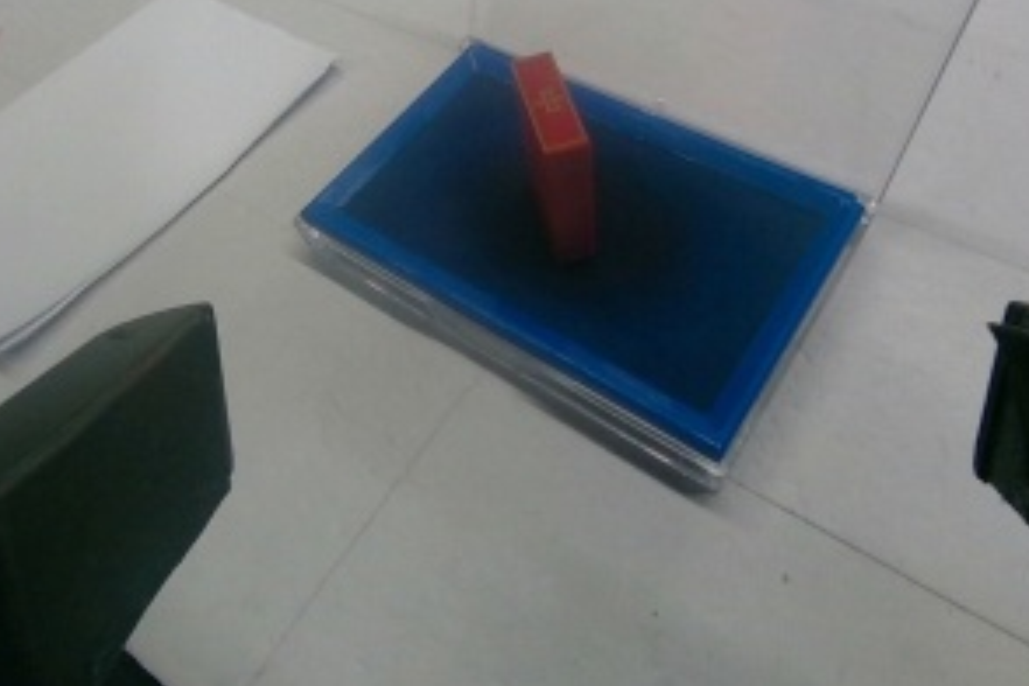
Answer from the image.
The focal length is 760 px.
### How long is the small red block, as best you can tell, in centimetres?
5.0 cm

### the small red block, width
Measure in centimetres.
1.4 cm

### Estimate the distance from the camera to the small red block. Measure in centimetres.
16.3 cm

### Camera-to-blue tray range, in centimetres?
17.7 cm

